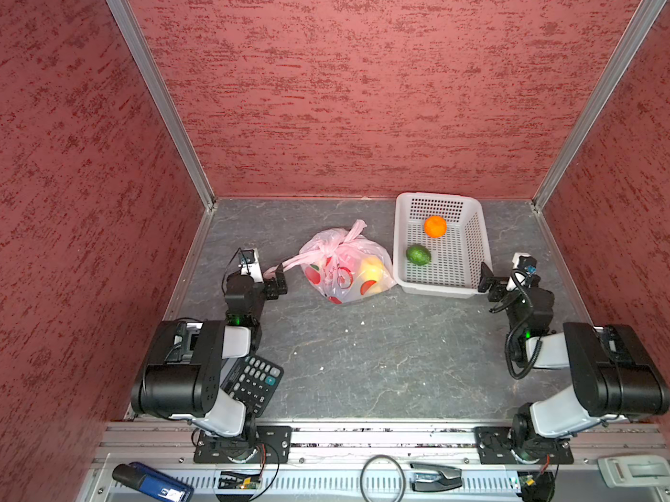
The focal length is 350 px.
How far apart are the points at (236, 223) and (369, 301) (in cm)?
53.1
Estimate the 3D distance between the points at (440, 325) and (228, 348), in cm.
56.7
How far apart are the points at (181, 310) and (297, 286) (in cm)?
33.0
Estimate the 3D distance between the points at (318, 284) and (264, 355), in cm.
22.7
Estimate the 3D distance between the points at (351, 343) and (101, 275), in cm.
59.5
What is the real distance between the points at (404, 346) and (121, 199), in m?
0.779
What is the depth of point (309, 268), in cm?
99.1
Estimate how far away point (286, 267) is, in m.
0.957
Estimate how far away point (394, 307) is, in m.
0.974
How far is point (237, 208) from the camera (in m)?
1.219
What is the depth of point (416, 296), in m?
1.007
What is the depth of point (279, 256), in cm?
108.6
